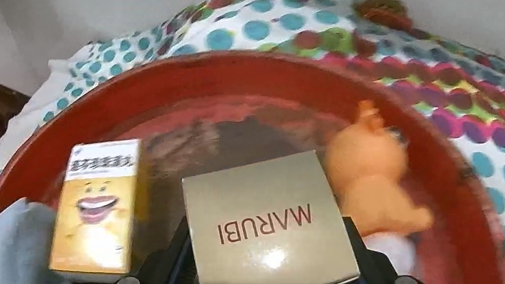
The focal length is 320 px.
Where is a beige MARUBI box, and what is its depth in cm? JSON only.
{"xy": [267, 232], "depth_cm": 8.5}
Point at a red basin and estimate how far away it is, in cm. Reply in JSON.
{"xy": [447, 189], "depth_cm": 17.6}
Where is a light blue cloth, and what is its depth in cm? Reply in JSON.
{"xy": [14, 257], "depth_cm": 12.1}
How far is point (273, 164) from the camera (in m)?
0.096
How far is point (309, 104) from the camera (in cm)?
24.0
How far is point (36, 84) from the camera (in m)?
0.858
